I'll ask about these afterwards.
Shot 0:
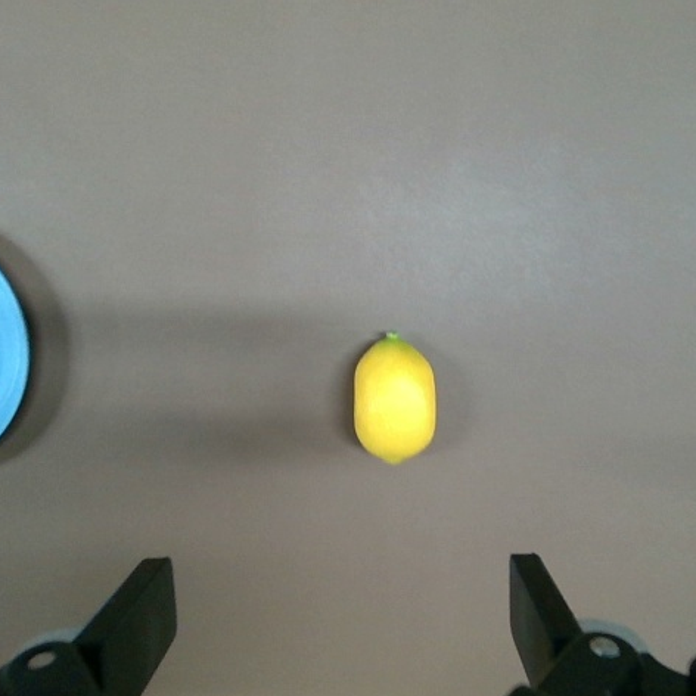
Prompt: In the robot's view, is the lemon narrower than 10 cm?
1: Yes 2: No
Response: 1

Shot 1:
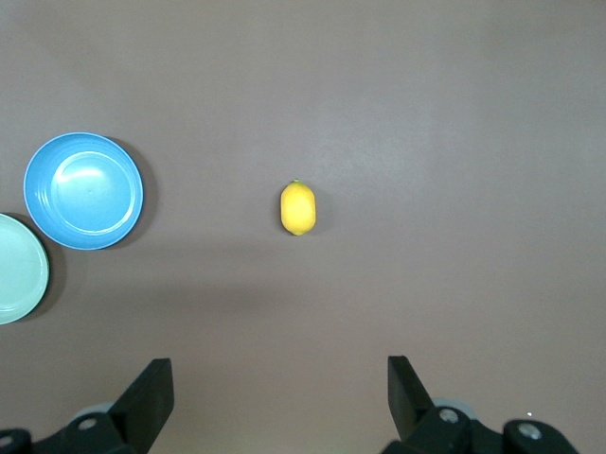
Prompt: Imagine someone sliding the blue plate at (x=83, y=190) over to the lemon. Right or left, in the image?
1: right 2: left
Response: 1

